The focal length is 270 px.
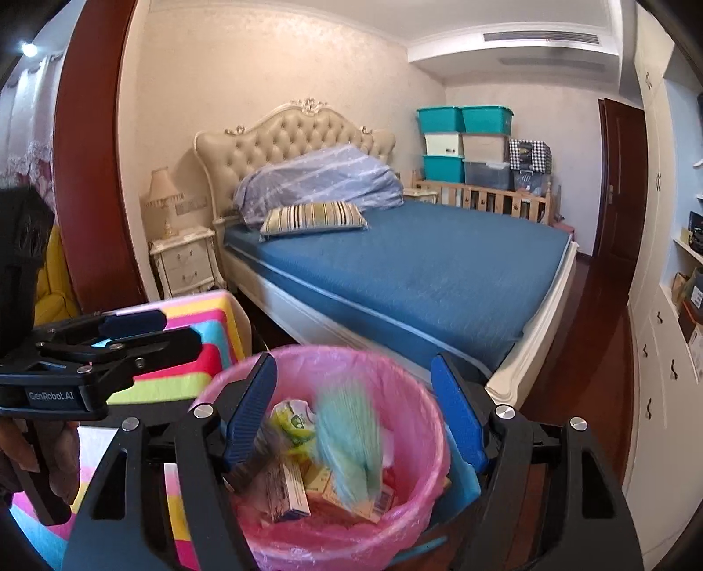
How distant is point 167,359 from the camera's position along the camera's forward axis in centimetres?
10.4

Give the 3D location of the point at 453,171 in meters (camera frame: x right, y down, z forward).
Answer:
(1.180, -1.418, 2.839)

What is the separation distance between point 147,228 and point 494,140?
329.8 centimetres

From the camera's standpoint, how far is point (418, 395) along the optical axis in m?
0.235

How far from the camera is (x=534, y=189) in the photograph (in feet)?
7.229

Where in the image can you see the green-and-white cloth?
[351, 443]

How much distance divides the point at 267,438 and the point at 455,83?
4605 mm

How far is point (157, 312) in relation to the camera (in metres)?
0.175

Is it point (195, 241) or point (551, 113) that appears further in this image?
point (551, 113)

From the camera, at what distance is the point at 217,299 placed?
0.475m

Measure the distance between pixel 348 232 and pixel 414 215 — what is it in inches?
23.90

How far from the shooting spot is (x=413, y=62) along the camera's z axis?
8.398ft

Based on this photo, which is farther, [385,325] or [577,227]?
[577,227]

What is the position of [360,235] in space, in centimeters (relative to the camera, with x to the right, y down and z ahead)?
(3.2, -26.7, 128.3)

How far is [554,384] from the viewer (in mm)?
1083

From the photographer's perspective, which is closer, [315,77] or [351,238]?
[351,238]

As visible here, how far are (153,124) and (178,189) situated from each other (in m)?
0.581

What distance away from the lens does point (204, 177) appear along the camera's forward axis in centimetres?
171.3
